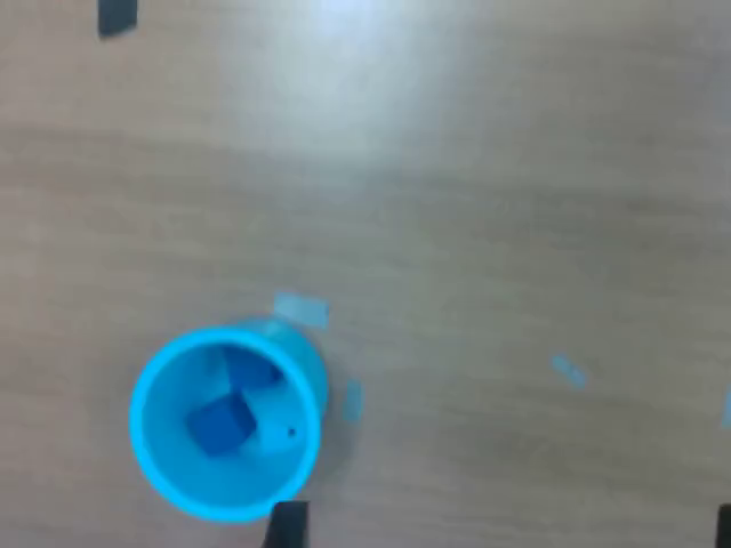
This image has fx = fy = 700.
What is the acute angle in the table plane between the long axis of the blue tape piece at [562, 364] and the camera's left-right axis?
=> Approx. 41°
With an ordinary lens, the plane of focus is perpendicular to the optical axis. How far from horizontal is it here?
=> Approx. 11°
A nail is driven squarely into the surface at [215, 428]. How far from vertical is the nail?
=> Approx. 3°
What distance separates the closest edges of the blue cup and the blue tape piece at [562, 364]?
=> Approx. 5.0 in
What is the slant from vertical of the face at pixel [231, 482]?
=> Approx. 0°
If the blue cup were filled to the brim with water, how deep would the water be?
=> Approx. 2.7 in
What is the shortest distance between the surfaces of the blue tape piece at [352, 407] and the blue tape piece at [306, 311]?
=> Approx. 1.4 in
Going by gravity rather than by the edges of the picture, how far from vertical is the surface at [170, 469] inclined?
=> Approx. 1°
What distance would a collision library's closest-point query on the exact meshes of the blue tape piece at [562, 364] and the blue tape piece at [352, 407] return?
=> Approx. 4.4 in
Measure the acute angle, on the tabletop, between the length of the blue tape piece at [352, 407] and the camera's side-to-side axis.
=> Approx. 90°
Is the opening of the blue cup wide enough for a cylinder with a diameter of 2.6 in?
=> Yes
